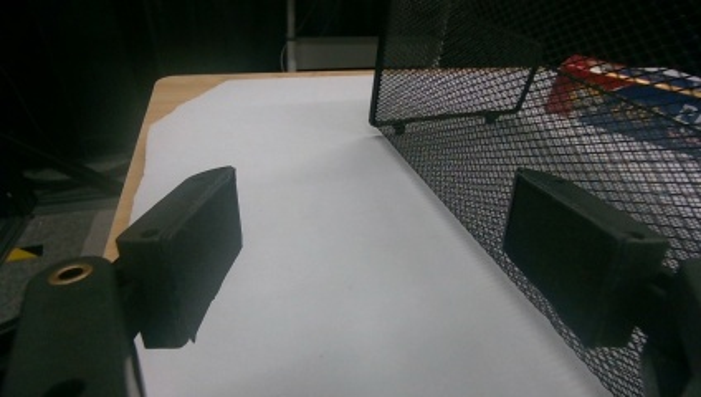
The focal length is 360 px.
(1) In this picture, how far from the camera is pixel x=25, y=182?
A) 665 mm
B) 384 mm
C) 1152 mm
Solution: C
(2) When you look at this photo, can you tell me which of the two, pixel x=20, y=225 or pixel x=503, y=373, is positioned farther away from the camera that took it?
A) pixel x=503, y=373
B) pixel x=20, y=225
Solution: B
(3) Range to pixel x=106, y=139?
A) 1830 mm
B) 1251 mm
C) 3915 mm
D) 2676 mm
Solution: B
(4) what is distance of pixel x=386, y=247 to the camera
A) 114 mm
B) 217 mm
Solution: B
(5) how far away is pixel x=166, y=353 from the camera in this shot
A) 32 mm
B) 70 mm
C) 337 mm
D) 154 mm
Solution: D
